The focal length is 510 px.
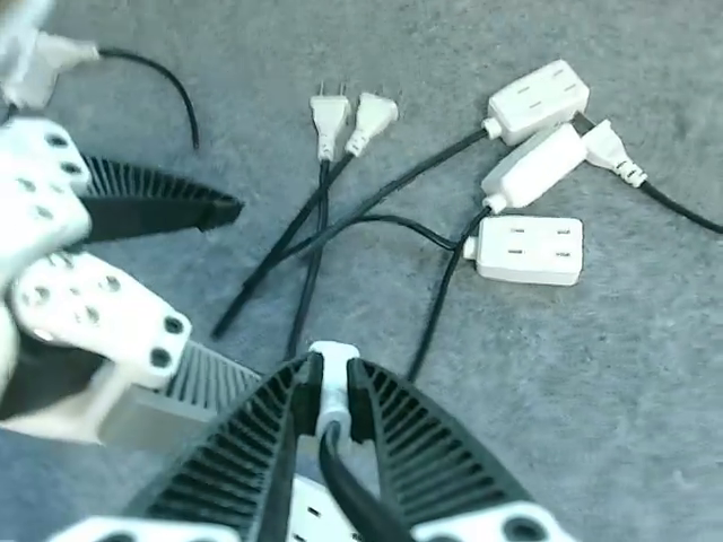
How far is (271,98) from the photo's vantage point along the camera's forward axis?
13.28 inches

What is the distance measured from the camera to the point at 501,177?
0.267 meters

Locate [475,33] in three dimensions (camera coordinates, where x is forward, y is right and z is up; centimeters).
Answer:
(32.9, 7.5, 14.9)

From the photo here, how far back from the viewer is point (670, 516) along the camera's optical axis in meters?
0.221

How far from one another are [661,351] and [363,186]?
17.6 cm

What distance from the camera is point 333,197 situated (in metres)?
0.302

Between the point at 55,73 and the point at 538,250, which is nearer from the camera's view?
the point at 538,250

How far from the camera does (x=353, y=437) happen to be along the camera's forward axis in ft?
0.391

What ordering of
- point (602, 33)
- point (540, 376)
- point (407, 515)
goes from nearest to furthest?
point (407, 515) → point (540, 376) → point (602, 33)

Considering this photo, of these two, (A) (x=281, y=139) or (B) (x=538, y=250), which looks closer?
(B) (x=538, y=250)

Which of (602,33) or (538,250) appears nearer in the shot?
(538,250)

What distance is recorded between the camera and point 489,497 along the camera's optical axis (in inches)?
3.25

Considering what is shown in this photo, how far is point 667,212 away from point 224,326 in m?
0.242

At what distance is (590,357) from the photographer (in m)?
0.249

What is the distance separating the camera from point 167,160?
0.330m

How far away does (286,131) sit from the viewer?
12.81 inches

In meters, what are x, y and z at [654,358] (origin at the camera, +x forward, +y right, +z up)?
(0.245, 0.141, -0.044)

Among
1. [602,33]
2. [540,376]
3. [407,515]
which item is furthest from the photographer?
[602,33]

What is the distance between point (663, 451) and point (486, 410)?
78 mm

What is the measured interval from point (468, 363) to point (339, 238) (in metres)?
0.098

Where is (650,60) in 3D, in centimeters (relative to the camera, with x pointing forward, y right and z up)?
(30.3, 17.2, 12.1)

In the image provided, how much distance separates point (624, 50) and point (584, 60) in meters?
0.024

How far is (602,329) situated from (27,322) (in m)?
0.239
